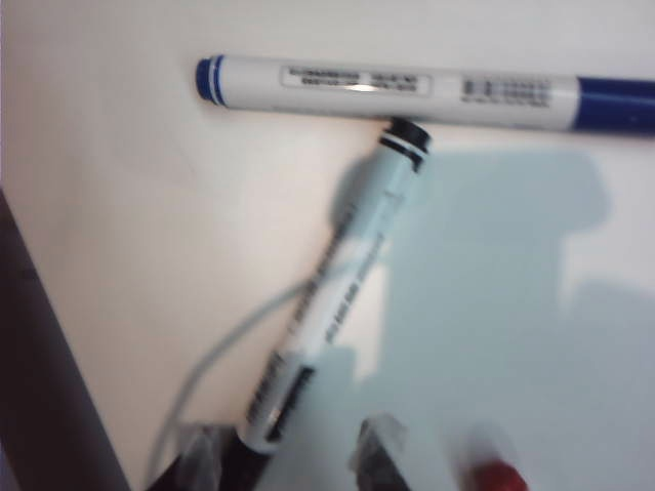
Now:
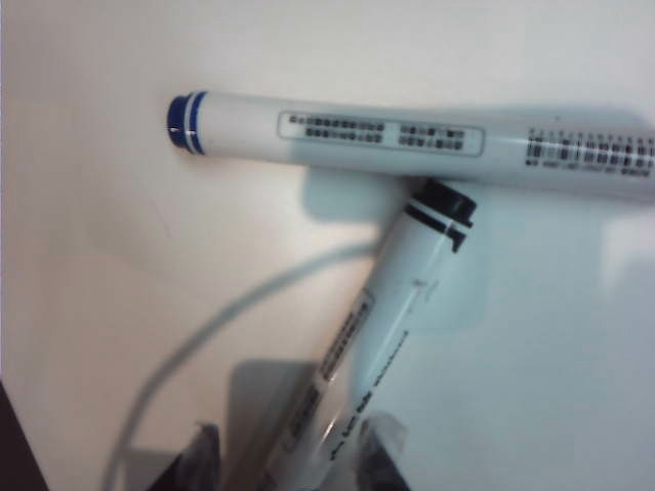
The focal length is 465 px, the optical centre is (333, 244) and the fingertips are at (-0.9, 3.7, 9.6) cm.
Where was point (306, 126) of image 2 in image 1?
[302, 76]
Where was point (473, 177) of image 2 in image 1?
[426, 115]
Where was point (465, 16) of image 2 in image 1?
out of view
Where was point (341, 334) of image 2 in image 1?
[332, 239]
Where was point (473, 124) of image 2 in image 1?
[422, 72]
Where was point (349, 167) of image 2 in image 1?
[335, 109]
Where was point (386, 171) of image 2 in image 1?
[363, 112]
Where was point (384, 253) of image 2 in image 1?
[362, 174]
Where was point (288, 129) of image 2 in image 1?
[289, 79]
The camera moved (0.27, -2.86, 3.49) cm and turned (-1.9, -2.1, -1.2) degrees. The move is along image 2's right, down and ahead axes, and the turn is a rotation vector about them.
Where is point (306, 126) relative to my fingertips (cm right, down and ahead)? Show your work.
Match in image 1: (302, 76)
Lens distortion: small
With the camera's turn undone = (302, 76) rotated by (1.9, 2.1, 1.2) degrees = (323, 58)
Disparity in y = 58 - 126 = -68 px
Pixels from centre = 58 - 244 = -186 px
Depth = (focal length · move down - pixels from centre · move ahead) / disparity = (465 · (-2.86) - (-186) · 3.49) / (-68) = (-1329.9 - (-649.14)) / (-68) = -680.76 / (-68) = 10.0 cm
Right of the camera = (x - centre x) · depth / focal length = (306 - 333) · 10.0 / 465 = -0.6 cm
Down from the camera = (y - centre y) · depth / focal length = (126 - 244) · 10.0 / 465 = -2.5 cm
From the fingertips = (right, down, depth) - fingertips = (-0.6, -2.5, 10.0) - (-0.9, 3.7, 9.6) = (0.3, -6.2, 0.4) cm
Between the fingers? no
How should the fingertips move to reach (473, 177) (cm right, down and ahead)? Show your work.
Match in image 1: (426, 115)
Lens distortion: small
With the camera's turn undone = (426, 115) rotated by (1.9, 2.1, 1.2) degrees = (448, 99)
Disparity in y = 99 - 177 = -78 px
Pixels from centre = 99 - 244 = -145 px
Depth = (focal length · move down - pixels from centre · move ahead) / disparity = (465 · (-2.86) - (-145) · 3.49) / (-78) = (-1329.9 - (-506.05)) / (-78) = -823.85 / (-78) = 10.6 cm
Right of the camera = (x - centre x) · depth / focal length = (473 - 333) · 10.6 / 465 = 3.2 cm
Down from the camera = (y - centre y) · depth / focal length = (177 - 244) · 10.6 / 465 = -1.5 cm
From the fingertips = (right, down, depth) - fingertips = (3.2, -1.5, 10.6) - (-0.9, 3.7, 9.6) = (4.1, -5.2, 1.0) cm
Between the fingers? no
